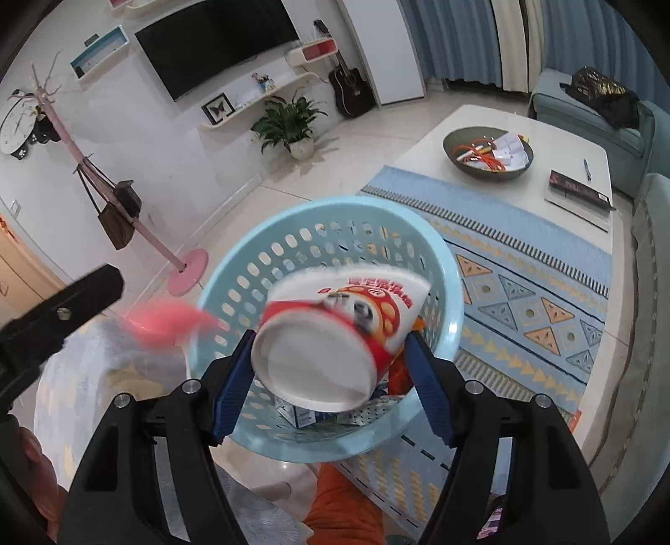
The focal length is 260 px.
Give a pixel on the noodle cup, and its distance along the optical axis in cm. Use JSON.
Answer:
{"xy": [335, 335], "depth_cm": 9.2}

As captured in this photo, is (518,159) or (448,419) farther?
(518,159)

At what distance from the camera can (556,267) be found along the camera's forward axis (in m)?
0.379

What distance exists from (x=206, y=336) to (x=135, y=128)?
5.299 feet

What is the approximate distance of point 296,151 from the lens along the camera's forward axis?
5.615ft

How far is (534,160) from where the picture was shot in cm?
54.8

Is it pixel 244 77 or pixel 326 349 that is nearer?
pixel 326 349

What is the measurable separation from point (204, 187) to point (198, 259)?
1.658 ft

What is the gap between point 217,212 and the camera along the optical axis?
66.45 inches

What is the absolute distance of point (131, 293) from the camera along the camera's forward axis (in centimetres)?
142.3

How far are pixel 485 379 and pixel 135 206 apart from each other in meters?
1.602

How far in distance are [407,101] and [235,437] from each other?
8.694ft

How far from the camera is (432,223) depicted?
55.0cm

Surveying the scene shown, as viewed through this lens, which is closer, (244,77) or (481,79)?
(244,77)

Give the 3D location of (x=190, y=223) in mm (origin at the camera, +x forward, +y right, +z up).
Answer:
(1584, -1009, 347)

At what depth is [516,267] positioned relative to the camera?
41.9cm

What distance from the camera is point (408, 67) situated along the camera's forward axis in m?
1.681

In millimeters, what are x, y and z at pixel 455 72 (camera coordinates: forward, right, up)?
(1671, 1133, 1874)
